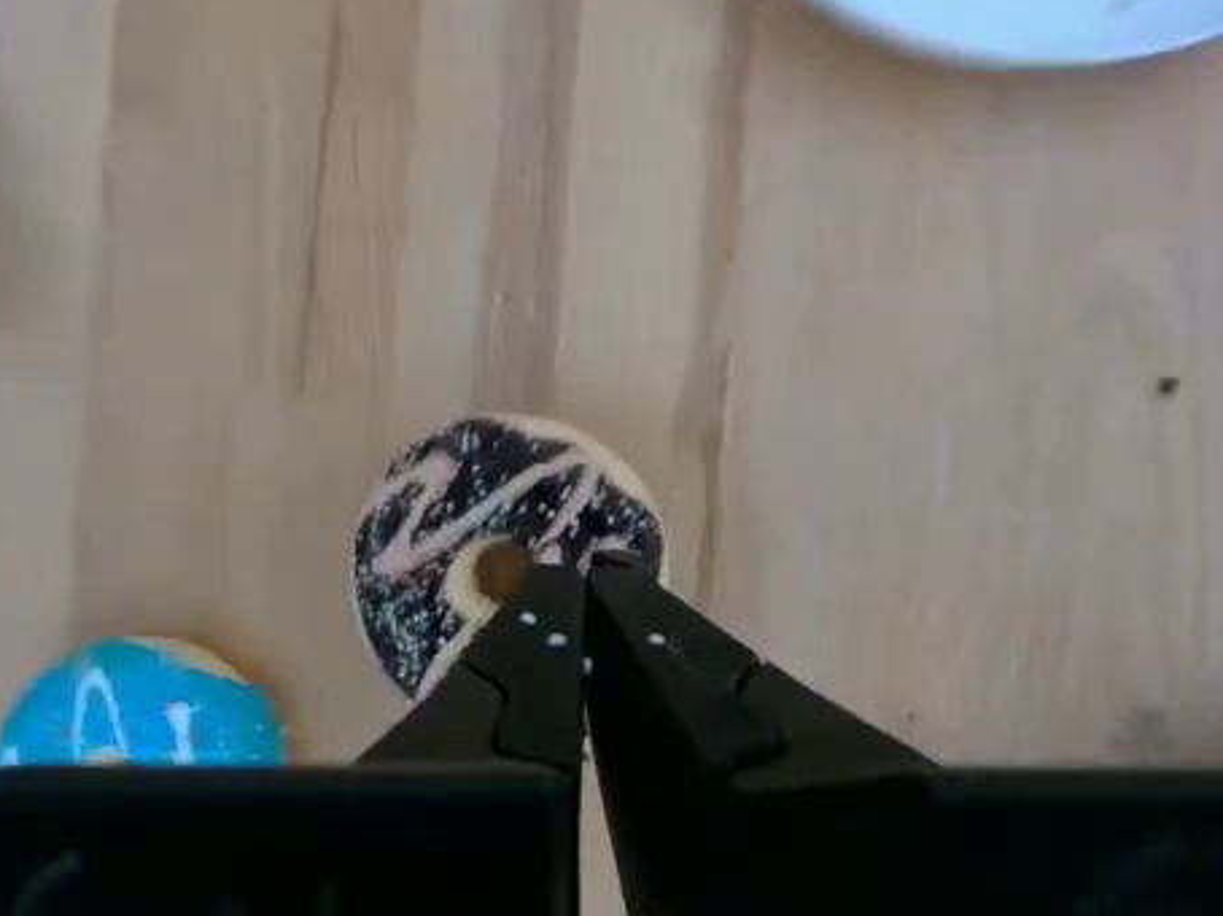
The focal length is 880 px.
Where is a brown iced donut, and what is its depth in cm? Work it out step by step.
Position in the image: (505, 480)
Opposite edges: (357, 595), (627, 468)
Span in the image = sqrt((627 - 357)^2 + (595 - 468)^2) = 298 px
Real span ≈ 7.5 cm
Depth = focal length * real span / span in the image = 880 * 7.5 / 298 = 22.1 cm
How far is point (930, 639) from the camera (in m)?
0.234
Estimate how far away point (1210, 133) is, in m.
0.227
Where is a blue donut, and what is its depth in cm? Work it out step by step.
Position in the image: (141, 701)
Opposite edges: (16, 703), (270, 701)
Span in the image = sqrt((270 - 16)^2 + (703 - 701)^2) = 254 px
Real span ≈ 6.8 cm
Depth = focal length * real span / span in the image = 880 * 6.8 / 254 = 23.6 cm
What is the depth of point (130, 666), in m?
0.231
